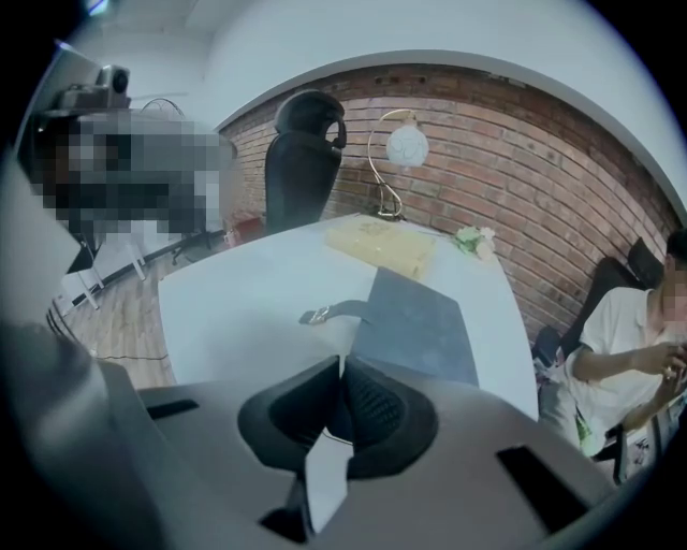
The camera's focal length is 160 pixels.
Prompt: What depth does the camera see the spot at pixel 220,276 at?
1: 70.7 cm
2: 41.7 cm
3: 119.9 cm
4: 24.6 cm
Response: 4

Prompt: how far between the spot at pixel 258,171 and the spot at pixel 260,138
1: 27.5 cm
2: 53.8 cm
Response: 1

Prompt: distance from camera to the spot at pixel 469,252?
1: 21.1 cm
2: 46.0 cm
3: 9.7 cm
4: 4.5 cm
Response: 2

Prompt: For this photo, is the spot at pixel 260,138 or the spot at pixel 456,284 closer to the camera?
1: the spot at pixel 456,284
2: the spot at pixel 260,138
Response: 1

